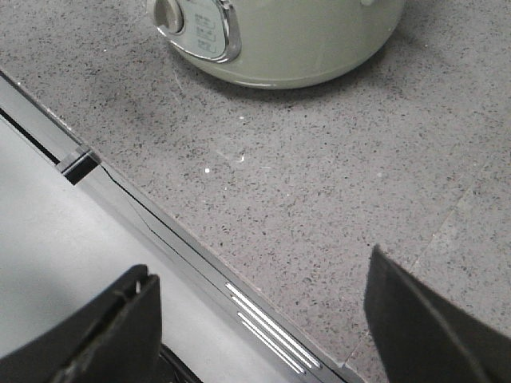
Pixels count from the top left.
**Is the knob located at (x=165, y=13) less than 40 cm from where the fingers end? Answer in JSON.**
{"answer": true}

